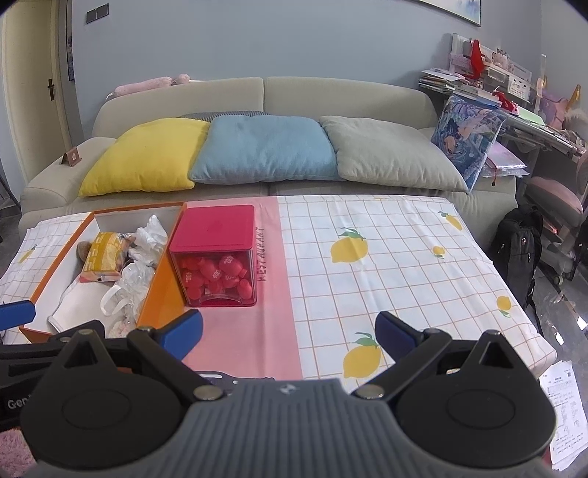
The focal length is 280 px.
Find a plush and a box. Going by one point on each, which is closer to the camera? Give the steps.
Plush: pixel (154, 156), depth ≈ 71.0 cm
Box: pixel (213, 254), depth ≈ 37.4 cm
Comparison: 37.4 < 71.0
Closer to the camera: box
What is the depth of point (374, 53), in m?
1.245
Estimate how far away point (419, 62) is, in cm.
127.1
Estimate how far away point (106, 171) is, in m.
0.694
